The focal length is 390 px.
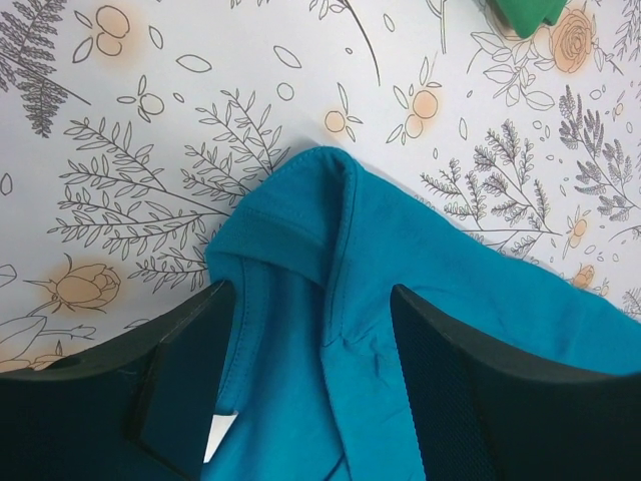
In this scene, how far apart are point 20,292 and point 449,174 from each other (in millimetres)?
173

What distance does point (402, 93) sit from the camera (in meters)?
0.158

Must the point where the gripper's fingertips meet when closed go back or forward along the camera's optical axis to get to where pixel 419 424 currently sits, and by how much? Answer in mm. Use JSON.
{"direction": "back", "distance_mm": 42}

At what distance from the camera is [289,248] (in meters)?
0.148

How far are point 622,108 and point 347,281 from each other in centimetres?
18.8

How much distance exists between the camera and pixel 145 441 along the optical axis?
0.248ft

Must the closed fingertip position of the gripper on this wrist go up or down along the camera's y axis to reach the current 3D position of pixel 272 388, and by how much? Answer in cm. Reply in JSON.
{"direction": "down", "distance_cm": 4.2}

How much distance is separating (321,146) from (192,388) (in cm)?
9.0

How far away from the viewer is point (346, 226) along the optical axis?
0.149 meters

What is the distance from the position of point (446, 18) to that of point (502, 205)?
0.094m

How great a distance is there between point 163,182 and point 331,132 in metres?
0.064

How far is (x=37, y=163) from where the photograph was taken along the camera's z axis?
11.7 centimetres

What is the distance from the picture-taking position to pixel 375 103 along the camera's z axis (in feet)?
0.506

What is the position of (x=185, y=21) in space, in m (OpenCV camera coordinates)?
(-0.039, -0.069, 0.121)

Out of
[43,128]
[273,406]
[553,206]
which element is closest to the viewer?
[43,128]

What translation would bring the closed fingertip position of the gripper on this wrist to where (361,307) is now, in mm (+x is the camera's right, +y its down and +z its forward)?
(22, 9, 20)

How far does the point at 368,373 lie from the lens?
0.186 m

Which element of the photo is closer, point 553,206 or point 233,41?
point 233,41

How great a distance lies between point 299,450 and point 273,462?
0.016 m

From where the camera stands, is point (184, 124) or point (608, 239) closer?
point (184, 124)

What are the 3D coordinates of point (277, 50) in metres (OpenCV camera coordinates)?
(-0.012, -0.066, 0.134)

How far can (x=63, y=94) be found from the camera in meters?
0.114

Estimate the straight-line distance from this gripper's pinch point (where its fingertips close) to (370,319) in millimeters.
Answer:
39

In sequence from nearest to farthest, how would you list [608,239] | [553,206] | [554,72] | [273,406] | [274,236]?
[274,236]
[273,406]
[554,72]
[553,206]
[608,239]

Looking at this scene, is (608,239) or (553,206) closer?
(553,206)

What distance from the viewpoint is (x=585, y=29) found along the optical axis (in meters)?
0.186

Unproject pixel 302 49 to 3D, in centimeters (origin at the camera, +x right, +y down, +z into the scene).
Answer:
(-0.3, -6.8, 13.7)
